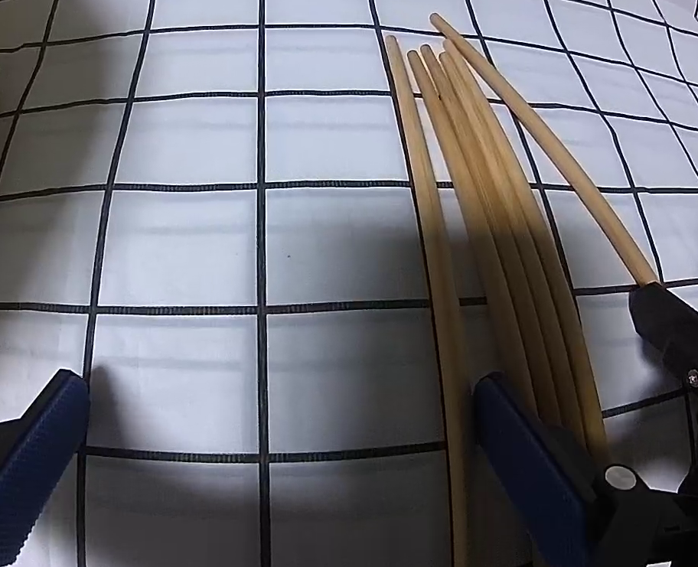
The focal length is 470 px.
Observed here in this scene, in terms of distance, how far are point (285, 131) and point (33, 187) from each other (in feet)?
0.28

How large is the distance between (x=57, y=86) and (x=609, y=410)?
0.726 feet

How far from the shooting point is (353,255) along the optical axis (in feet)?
0.43

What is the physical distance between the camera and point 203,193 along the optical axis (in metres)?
0.13

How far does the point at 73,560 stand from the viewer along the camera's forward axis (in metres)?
0.09

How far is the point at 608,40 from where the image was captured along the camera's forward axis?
194 millimetres

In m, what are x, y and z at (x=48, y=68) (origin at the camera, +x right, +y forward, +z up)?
(-0.117, 0.144, 0.085)

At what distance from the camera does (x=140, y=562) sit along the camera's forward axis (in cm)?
9.2

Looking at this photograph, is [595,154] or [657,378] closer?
[657,378]

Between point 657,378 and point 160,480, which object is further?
point 657,378

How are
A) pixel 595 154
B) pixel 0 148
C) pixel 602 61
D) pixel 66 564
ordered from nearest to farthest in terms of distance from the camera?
pixel 66 564 < pixel 0 148 < pixel 595 154 < pixel 602 61

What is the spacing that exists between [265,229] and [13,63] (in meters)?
0.14

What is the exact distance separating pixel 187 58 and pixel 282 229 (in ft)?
0.27

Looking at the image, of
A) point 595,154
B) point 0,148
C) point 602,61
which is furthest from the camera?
point 602,61

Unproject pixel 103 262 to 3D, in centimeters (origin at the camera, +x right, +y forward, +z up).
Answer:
(-6.9, 12.0, 0.5)

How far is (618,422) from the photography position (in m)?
0.12

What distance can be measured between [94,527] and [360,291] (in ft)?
0.31

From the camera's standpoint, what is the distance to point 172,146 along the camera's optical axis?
0.451 feet

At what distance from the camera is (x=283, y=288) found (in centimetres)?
12.5

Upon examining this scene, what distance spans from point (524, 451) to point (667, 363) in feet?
0.21

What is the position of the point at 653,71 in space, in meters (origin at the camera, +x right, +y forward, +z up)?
(0.169, 0.195, 0.106)

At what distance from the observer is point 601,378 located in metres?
0.13

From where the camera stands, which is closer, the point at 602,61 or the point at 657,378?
the point at 657,378
